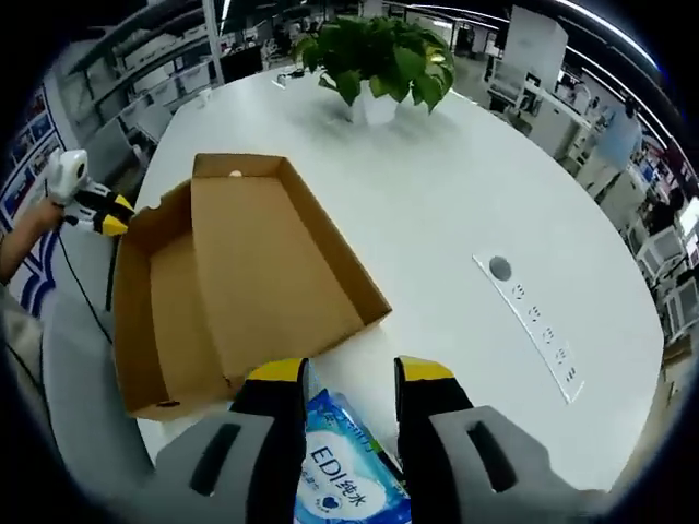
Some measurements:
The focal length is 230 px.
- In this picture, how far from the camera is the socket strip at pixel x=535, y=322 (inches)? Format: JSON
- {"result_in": 9.3}
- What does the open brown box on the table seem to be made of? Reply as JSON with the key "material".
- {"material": "cardboard"}
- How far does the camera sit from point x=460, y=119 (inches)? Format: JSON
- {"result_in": 21.4}
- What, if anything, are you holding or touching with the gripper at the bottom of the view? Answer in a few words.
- Possibly a blue and white packet
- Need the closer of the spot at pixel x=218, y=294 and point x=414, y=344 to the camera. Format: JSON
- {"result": "spot at pixel x=218, y=294"}
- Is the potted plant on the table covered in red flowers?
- No, the plant has green leaves.
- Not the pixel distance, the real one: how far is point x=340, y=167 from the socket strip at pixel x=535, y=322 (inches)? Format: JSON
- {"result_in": 16.3}
